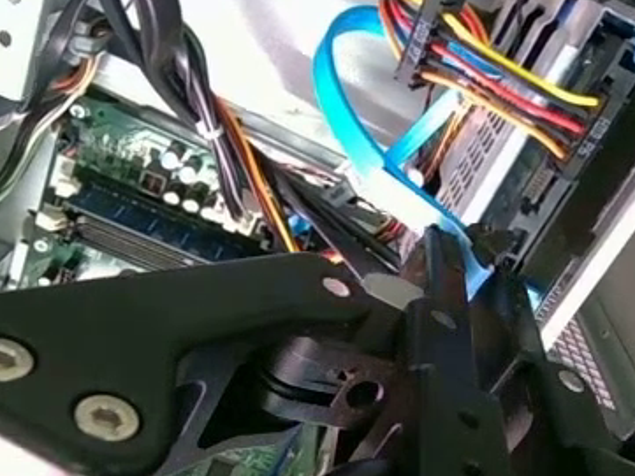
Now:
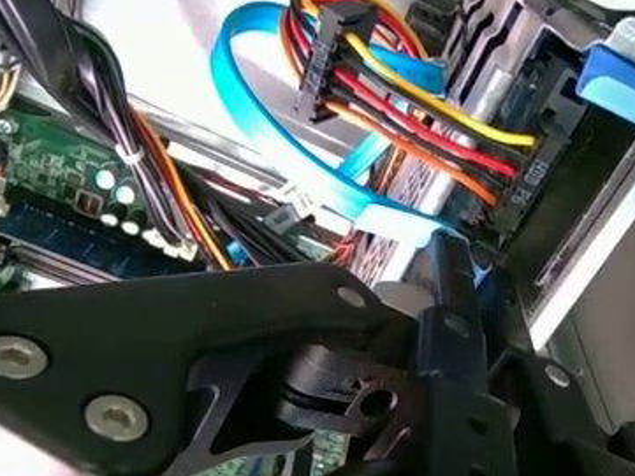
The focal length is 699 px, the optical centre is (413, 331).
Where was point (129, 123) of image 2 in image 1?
[212, 103]
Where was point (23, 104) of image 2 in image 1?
[96, 92]
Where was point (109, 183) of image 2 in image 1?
[173, 164]
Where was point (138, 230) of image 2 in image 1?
[197, 208]
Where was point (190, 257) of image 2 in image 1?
[248, 232]
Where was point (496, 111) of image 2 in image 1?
[562, 81]
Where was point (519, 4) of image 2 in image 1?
out of view
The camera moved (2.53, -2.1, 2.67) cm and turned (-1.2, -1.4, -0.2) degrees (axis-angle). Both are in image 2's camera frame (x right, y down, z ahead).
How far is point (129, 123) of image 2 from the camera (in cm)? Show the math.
Same point in image 1: (212, 103)
Lens distortion: small
Without the rotation = (212, 103) rotated by (1.2, 1.4, 0.2) degrees = (230, 88)
Parallax in x = 230 - 129 = 101 px
Pixels from centre = 230 - 413 = -183 px
Depth = (focal length × move right - pixels from centre × move ahead) / parallax = (699 × 2.53 - (-183) × 2.67) / 101 = (1768.47 - (-488.61)) / 101 = 2257.08 / 101 = 22.3 cm
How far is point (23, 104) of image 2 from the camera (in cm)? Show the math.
Same point in image 1: (96, 92)
Lens distortion: small
Without the rotation = (96, 92) rotated by (1.2, 1.4, 0.2) degrees = (115, 77)
Parallax in x = 115 - 23 = 92 px
Pixels from centre = 115 - 413 = -298 px
Depth = (focal length × move right - pixels from centre × move ahead) / parallax = (699 × 2.53 - (-298) × 2.67) / 92 = (1768.47 - (-795.66)) / 92 = 2564.13 / 92 = 27.9 cm
